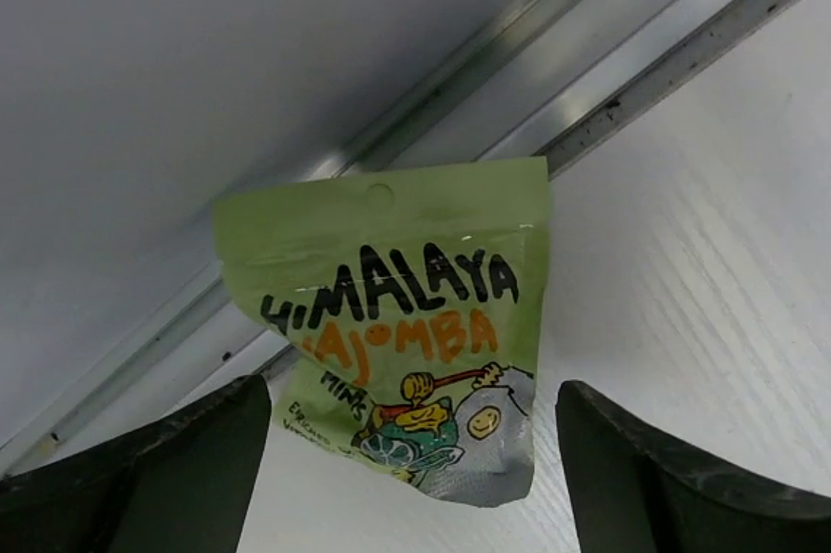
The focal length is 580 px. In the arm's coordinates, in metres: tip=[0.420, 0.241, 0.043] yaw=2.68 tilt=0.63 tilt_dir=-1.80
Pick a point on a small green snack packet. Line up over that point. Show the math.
Small green snack packet: pixel (400, 277)
Going straight down, the gripper lands at: (411, 388)
Offset right in the image ≈ -0.003 m
Offset up in the image ≈ 0.029 m
Image right, in the arm's axes = (cos(yaw), sin(yaw)) = (cos(2.68), sin(2.68)) = (-0.895, 0.445)
Image up, in the arm's axes = (-sin(yaw), cos(yaw)) = (-0.445, -0.895)
Move = offset right * image right + offset up * image up = -0.003 * (-0.895, 0.445) + 0.029 * (-0.445, -0.895) = (-0.010, -0.027) m
Target = tip + move = (0.420, 0.241) + (-0.010, -0.027) = (0.410, 0.214) m
Distance to move = sqrt((-0.010)^2 + (-0.027)^2) = 0.029 m
Lined up before moving (within 0.02 m)? 0.029 >= 0.02, so no
